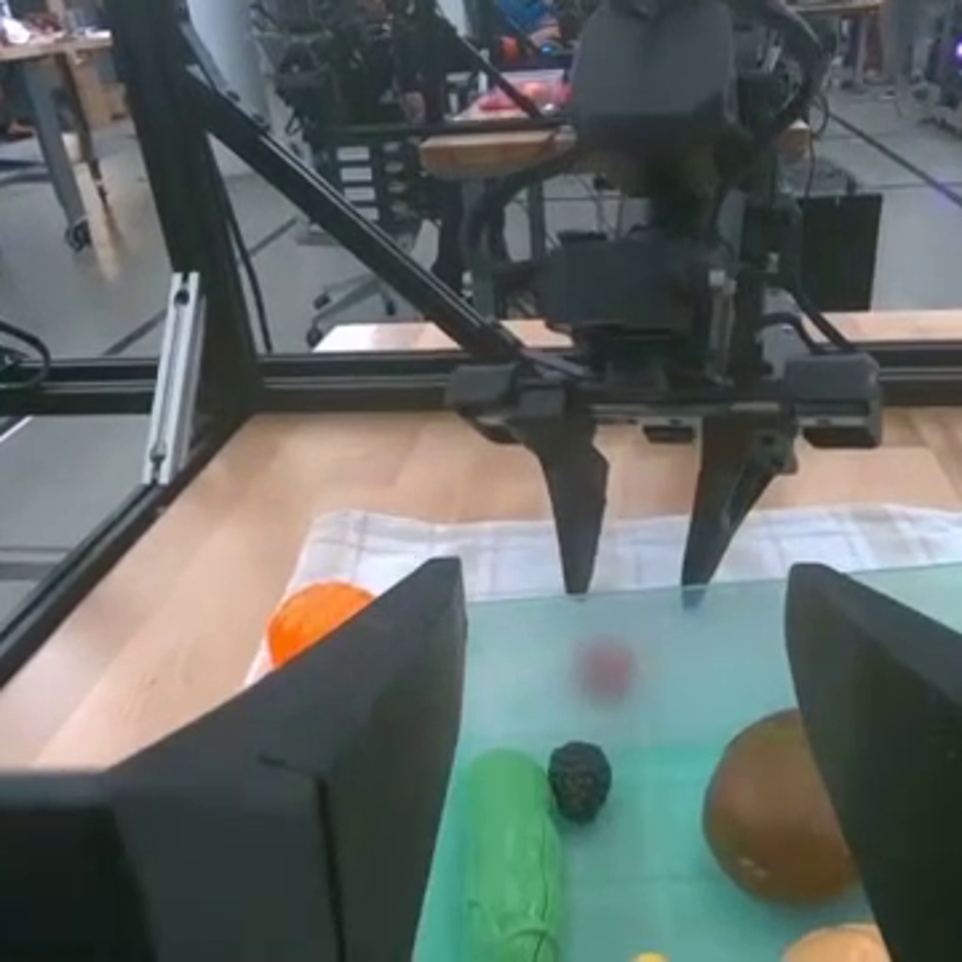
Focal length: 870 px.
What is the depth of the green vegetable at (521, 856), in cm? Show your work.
Real size ≈ 2.9 cm
Endpoints: (466, 856), (559, 856)
Apparent size = 559 − 466 = 93 px
Distance from the camera = focal length × real size / apparent size = 870 × 2.9 / 93 = 27.1 cm
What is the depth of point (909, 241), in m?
3.696
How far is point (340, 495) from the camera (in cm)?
53.6
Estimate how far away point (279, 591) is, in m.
0.452
